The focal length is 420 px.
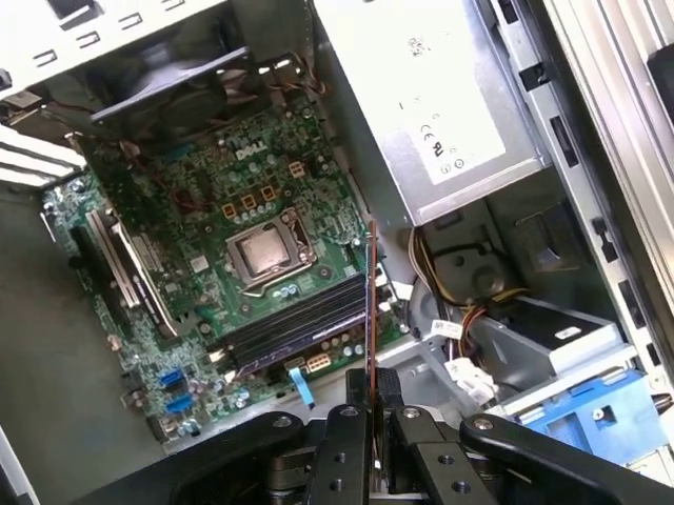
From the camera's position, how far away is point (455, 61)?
0.216 metres

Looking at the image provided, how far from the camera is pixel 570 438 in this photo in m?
0.219

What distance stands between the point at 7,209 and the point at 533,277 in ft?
1.367

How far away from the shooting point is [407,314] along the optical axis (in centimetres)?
36.1

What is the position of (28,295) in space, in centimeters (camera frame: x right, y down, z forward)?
(-22.3, 2.8, 29.8)

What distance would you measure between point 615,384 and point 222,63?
0.265 meters

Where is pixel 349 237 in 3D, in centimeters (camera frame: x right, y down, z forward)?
(1.0, -1.7, 36.1)

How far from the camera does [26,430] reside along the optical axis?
9.71 inches

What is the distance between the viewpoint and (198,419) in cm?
36.1

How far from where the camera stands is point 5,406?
0.790 feet

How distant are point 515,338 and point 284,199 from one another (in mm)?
210

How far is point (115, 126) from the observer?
0.227m

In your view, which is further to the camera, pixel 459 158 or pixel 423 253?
pixel 423 253

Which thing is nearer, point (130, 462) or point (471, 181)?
point (471, 181)

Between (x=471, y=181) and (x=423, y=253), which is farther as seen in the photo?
(x=423, y=253)

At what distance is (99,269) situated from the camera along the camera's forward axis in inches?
13.78

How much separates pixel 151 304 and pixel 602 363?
281mm

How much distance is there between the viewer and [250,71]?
23.6 cm

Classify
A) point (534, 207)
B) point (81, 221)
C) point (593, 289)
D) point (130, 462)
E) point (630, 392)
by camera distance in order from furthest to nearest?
point (81, 221)
point (130, 462)
point (534, 207)
point (593, 289)
point (630, 392)

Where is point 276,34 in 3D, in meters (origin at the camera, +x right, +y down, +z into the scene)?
(-0.038, -0.137, 0.255)

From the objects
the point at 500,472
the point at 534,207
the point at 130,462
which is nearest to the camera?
the point at 500,472

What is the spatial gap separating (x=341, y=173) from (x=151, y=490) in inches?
12.10

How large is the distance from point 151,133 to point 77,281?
0.172m
